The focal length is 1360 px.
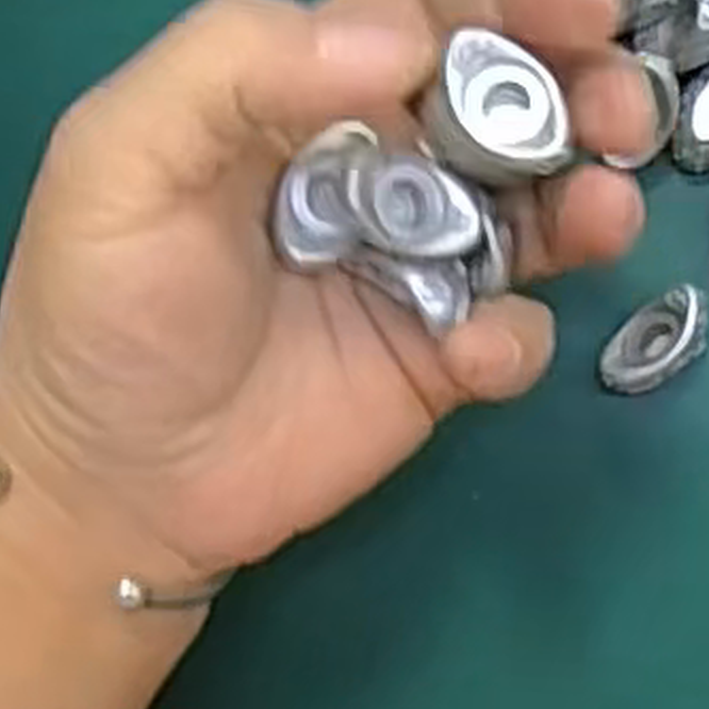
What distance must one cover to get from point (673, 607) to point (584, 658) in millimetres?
22

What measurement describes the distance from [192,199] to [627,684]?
150mm

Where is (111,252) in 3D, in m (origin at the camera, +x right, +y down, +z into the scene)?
(-0.036, -0.015, 0.206)

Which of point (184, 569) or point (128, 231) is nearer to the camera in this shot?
point (128, 231)

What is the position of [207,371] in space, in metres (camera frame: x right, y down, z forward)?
(-0.023, 0.003, 0.222)

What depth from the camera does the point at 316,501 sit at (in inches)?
9.49

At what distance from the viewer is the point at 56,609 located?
23.5cm

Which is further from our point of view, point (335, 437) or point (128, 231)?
point (335, 437)

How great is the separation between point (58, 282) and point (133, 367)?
0.058 ft

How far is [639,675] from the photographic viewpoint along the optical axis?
0.289 metres

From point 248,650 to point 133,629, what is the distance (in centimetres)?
6.8

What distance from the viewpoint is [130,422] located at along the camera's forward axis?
0.222 m

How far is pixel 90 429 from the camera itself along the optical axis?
223 millimetres

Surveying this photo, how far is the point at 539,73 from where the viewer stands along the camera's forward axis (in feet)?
0.720

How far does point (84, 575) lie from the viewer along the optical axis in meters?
0.234

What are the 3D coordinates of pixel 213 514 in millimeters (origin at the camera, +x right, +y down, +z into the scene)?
(-23, 27, 233)

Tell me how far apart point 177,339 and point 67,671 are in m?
0.063

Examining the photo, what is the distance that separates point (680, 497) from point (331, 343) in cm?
9.3

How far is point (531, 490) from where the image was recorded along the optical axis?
294 millimetres

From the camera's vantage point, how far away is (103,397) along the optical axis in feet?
0.720
